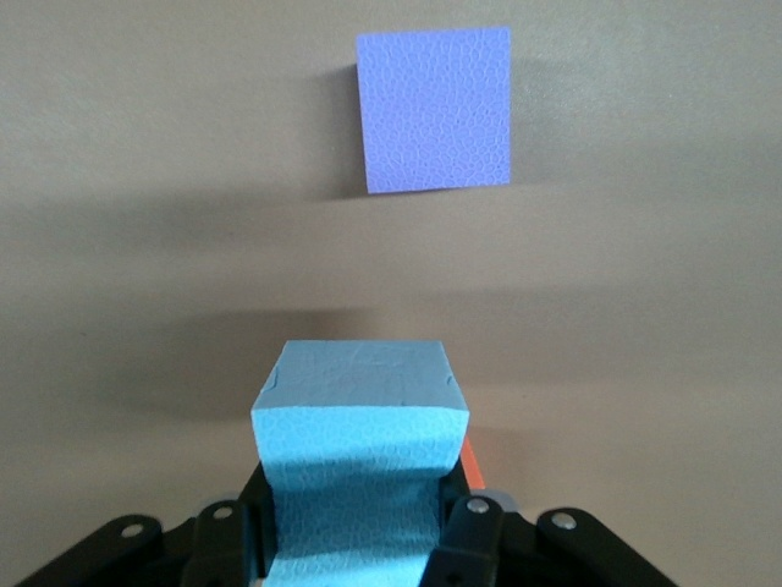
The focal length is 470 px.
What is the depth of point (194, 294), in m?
0.260
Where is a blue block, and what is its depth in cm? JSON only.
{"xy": [357, 422], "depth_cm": 12.2}
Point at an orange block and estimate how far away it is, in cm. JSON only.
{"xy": [473, 462], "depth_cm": 28.2}
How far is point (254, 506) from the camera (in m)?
0.121
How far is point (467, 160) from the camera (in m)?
0.189
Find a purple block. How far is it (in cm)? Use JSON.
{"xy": [436, 110], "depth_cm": 18.3}
